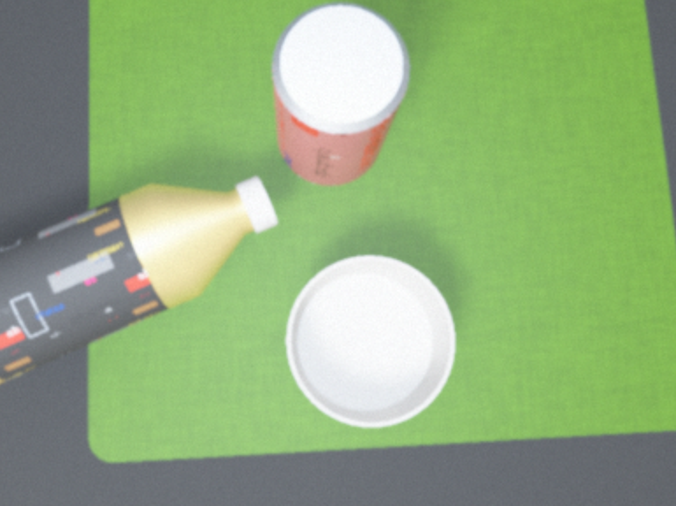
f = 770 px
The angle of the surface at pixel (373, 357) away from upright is 90°.
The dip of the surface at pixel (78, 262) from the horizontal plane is 4°.
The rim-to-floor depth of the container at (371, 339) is 1.4 inches.
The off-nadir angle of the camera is 8°.
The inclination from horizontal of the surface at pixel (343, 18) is 0°.
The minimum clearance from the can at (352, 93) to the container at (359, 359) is 2.0 inches.
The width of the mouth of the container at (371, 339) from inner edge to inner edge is 3.5 inches.
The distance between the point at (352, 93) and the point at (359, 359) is 6.7 inches.
